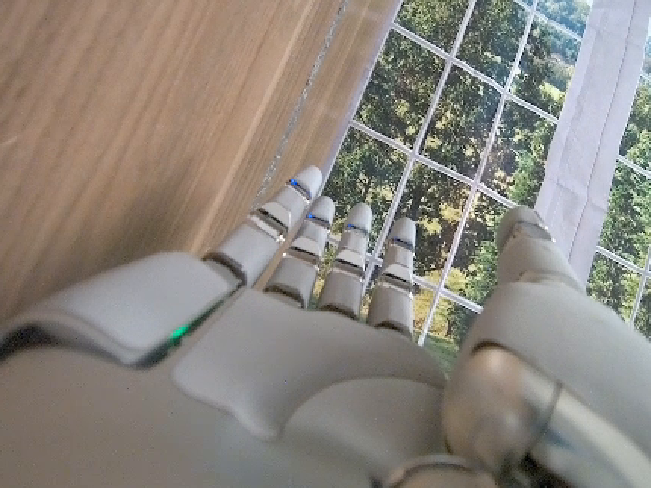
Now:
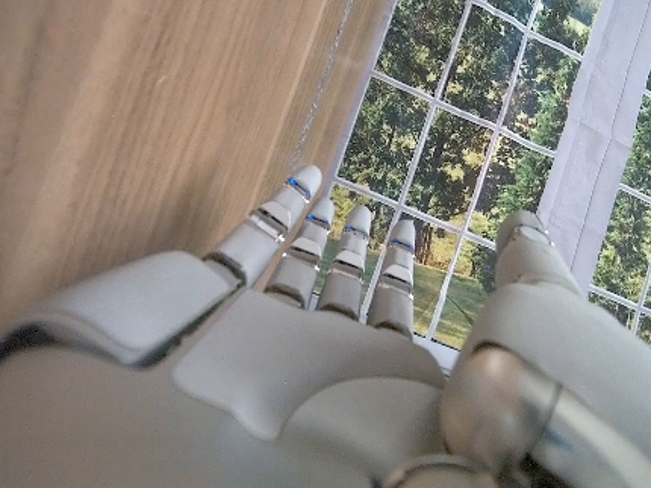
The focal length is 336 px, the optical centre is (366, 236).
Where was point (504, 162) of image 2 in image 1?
[482, 219]
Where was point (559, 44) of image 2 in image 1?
[535, 107]
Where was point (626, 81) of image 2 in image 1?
[599, 145]
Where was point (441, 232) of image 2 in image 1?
[416, 288]
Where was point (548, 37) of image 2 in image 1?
[525, 99]
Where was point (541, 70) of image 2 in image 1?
[518, 130]
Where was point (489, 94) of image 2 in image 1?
[468, 151]
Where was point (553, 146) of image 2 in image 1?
[530, 205]
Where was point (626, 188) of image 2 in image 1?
[602, 250]
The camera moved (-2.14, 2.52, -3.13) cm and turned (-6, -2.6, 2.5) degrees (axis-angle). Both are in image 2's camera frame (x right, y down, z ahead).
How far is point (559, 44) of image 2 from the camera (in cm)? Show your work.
Match in image 1: (535, 107)
Lens distortion: small, but non-square pixels can throw off triangulation
Estimated depth ≈ 66.5 cm
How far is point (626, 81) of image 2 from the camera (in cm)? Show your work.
Match in image 1: (599, 145)
Lens distortion: small, but non-square pixels can throw off triangulation
Estimated depth ≈ 68.1 cm
